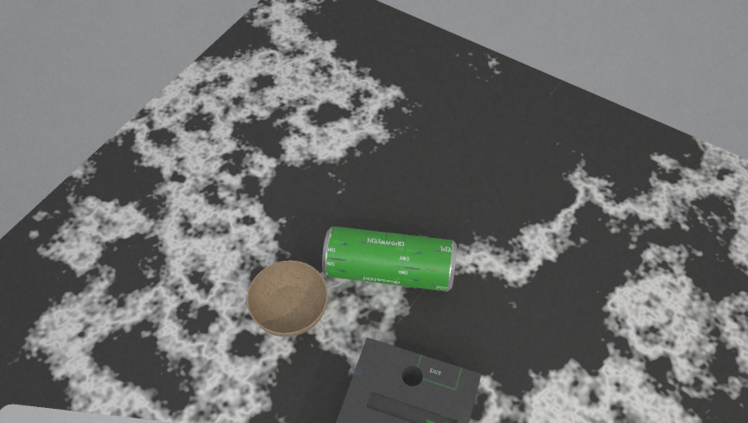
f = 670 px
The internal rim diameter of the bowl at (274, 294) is 7.7 centimetres.
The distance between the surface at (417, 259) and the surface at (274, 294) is 15.4 centimetres.
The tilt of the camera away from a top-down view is 32°.
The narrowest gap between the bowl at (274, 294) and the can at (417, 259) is 0.7 centimetres.
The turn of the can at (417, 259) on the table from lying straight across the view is 8°.
